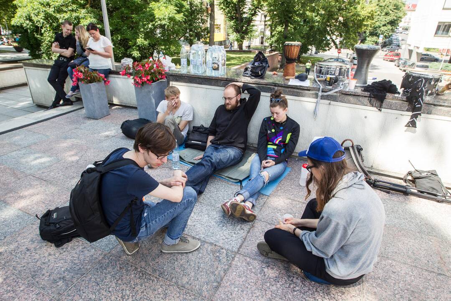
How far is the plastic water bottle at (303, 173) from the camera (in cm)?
378.0
